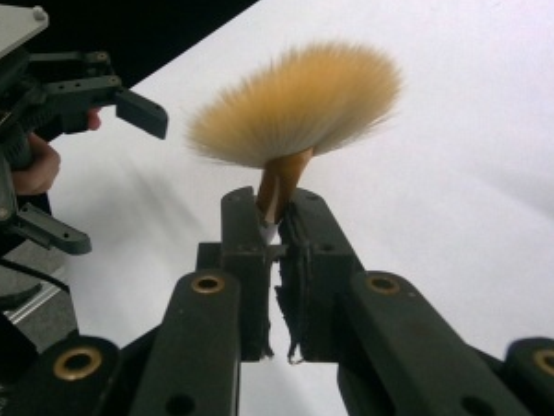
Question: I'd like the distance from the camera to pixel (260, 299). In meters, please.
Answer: approx. 0.081m

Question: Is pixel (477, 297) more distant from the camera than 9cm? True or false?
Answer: true

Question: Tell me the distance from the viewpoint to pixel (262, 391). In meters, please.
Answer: approx. 0.216m

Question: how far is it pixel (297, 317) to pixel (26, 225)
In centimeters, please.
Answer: approx. 18.3cm

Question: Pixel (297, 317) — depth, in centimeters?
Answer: approx. 8.4cm

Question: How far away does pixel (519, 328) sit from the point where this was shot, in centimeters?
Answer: approx. 20.0cm

